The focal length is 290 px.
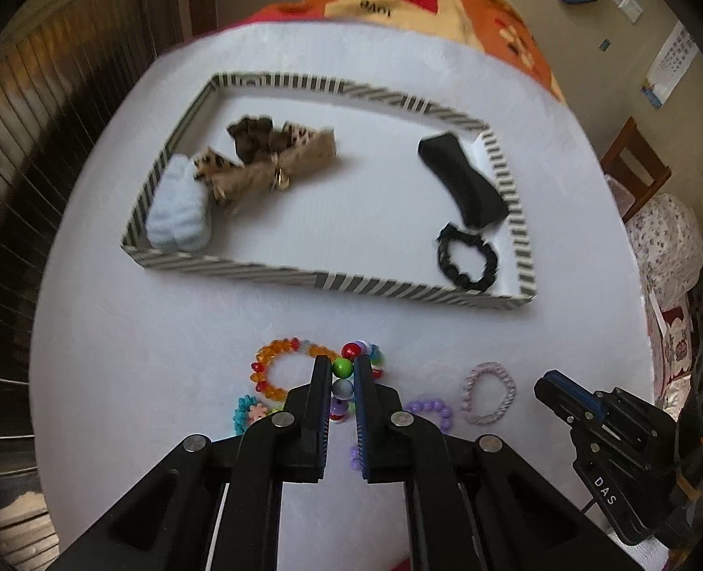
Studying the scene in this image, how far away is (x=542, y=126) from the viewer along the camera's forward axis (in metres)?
0.349

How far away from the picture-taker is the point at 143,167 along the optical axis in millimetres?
213

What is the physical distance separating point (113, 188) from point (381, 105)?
30.2 cm

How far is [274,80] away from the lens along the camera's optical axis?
0.248m

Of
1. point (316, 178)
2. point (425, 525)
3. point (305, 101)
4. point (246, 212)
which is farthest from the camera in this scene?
point (305, 101)

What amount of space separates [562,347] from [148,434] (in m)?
0.391

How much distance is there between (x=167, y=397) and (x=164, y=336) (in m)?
0.046

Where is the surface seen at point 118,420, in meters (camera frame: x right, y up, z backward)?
(-0.175, -0.102, -0.144)

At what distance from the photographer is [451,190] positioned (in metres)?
0.261

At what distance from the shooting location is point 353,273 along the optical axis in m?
0.220

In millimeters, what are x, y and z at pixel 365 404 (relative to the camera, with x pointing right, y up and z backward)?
(4, -36, -82)

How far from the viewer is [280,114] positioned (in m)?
0.263

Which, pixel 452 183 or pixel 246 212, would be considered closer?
pixel 246 212

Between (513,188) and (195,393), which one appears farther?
(513,188)

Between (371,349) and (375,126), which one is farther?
(375,126)

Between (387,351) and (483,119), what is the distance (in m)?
0.344

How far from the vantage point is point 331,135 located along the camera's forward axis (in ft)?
0.735

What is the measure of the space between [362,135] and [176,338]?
0.851ft

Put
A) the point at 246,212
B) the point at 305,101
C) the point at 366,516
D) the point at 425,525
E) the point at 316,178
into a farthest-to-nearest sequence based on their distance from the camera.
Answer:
the point at 305,101 > the point at 316,178 > the point at 246,212 > the point at 366,516 > the point at 425,525

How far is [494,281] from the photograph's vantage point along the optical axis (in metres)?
0.233

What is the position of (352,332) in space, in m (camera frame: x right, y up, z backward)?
(0.001, -0.034, -0.206)

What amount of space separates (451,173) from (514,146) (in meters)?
0.188

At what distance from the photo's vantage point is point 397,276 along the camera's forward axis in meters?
0.227
